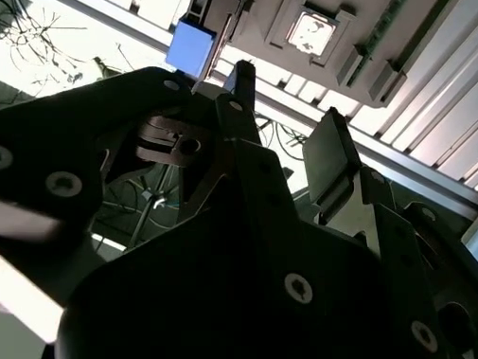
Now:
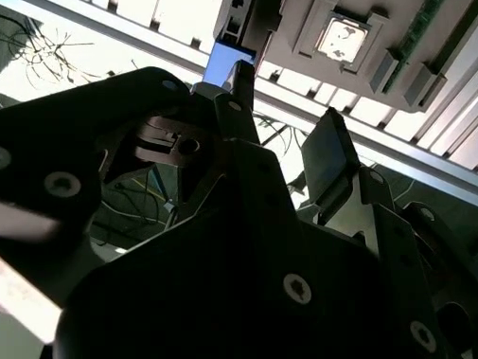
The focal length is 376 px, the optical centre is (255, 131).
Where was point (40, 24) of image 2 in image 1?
[27, 3]
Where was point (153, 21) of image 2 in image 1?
[133, 4]
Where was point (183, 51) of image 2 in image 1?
[157, 33]
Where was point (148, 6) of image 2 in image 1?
out of view
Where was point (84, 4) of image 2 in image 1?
out of view
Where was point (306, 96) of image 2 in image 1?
[276, 86]
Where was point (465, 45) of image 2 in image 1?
[427, 47]
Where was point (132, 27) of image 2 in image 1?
[113, 9]
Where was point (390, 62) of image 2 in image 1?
[355, 57]
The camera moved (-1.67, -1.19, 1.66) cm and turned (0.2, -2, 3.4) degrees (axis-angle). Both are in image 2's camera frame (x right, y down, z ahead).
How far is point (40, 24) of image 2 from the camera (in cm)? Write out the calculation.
In image 1: (27, 3)
Lens distortion: small
Corrected for the turn = (27, 3) rotated by (-0.2, 2, -3.4) degrees = (38, 20)
Parallax in y = 20 - 24 = -4 px, too small to triangulate
Estimated depth ≈ 121.0 cm
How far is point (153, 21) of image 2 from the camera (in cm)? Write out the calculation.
In image 1: (133, 4)
Lens distortion: small
Corrected for the turn = (133, 4) rotated by (-0.2, 2, -3.4) degrees = (140, 14)
Parallax in x = 140 - 153 = -13 px
Pixels from centre = 140 - 255 = -115 px
Depth = (focal length · move right - pixels from centre · move ahead) / parallax = (376 · (-1.67) - (-115) · 1.66) / (-13) = (-627.92 - (-190.9)) / (-13) = -437.02 / (-13) = 33.6 cm
